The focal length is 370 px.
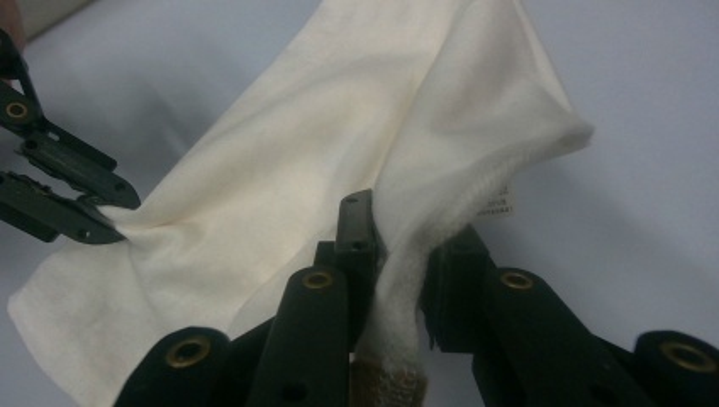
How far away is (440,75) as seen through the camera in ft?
0.321

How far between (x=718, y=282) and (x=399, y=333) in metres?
0.156

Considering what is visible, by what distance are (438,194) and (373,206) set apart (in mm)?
16

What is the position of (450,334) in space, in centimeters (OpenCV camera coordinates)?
(1.9, 2.7, 7.5)

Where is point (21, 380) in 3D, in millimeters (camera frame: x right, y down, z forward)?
(-165, 87, 180)

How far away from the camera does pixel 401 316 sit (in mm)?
78

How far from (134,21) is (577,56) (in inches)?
12.85

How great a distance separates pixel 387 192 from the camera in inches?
3.55

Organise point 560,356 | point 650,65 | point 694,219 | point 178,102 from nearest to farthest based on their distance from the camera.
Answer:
1. point 560,356
2. point 694,219
3. point 650,65
4. point 178,102

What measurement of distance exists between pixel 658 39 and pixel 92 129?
0.356 m

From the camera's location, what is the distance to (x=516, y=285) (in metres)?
0.068

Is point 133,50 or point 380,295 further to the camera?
point 133,50

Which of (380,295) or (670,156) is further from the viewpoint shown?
(670,156)

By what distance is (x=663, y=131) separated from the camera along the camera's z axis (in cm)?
18.1

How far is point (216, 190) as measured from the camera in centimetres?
11.3

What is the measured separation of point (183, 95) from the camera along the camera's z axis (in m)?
0.250

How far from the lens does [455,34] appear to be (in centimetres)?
10.2

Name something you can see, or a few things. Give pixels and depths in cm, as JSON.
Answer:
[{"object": "cloth", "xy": [339, 128], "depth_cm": 10.6}]
